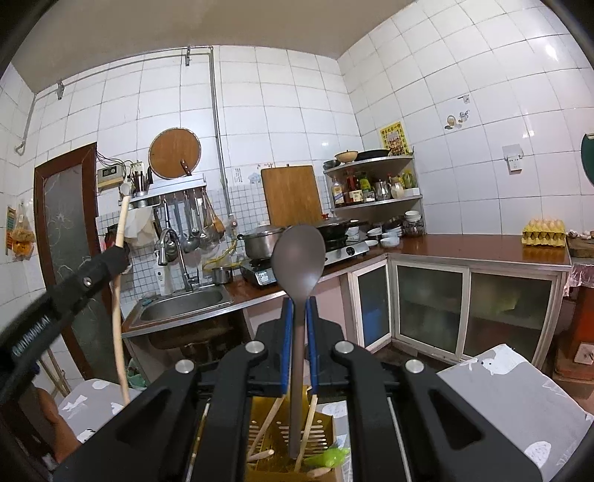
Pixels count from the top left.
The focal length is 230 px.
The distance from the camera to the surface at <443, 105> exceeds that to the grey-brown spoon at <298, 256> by 105.9 centimeters.
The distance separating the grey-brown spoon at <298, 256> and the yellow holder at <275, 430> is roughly 21.6 centimeters.
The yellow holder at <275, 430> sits 19.1 centimeters from the camera.
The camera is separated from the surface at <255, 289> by 112.7 centimeters.
